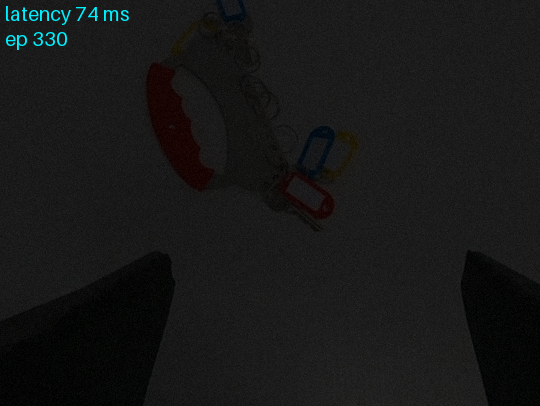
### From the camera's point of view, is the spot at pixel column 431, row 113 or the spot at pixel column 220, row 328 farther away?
the spot at pixel column 431, row 113

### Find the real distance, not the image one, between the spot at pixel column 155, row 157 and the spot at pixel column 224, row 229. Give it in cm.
about 7.9 cm

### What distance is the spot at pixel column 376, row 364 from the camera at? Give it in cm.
about 34.9 cm

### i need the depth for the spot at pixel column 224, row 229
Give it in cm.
about 37.3 cm

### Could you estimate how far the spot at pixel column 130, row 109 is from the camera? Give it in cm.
about 39.8 cm

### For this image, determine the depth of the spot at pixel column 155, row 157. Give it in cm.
about 38.6 cm

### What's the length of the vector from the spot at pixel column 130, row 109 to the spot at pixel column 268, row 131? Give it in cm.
about 11.1 cm

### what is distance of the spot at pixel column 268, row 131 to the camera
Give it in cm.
about 40.0 cm

